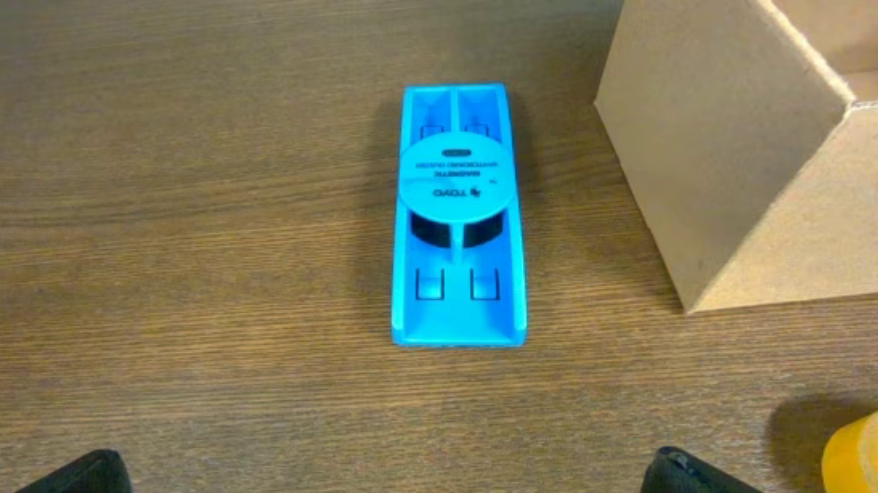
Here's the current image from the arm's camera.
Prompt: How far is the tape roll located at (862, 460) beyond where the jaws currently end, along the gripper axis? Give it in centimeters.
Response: 5.1 cm

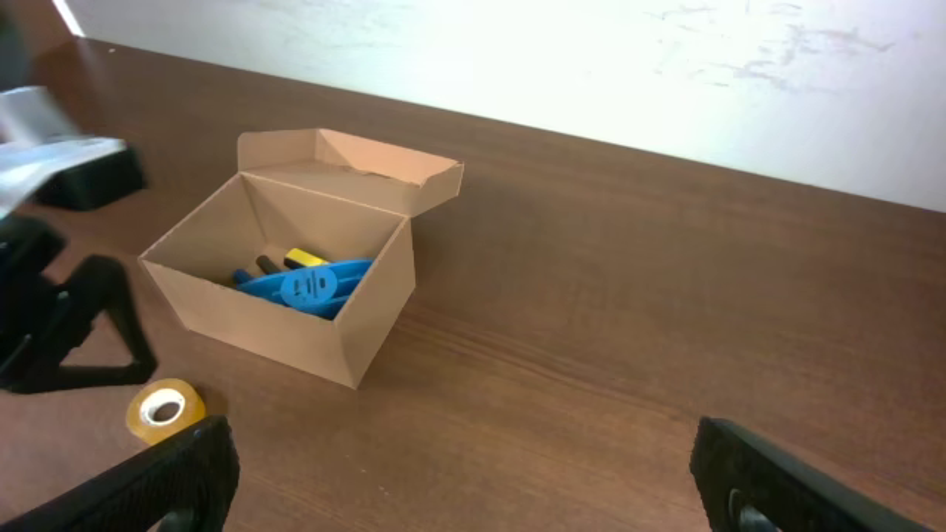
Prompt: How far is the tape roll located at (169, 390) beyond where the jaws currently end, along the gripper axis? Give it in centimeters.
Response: 25.6 cm

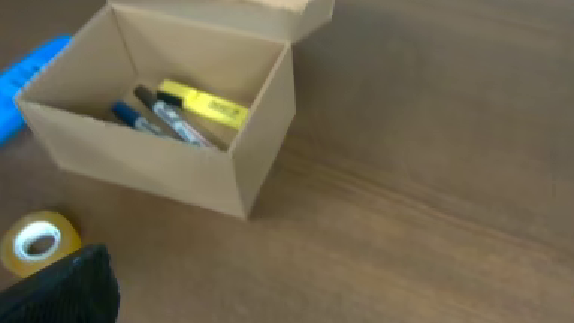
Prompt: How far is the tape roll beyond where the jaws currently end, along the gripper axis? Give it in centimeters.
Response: 24.6 cm

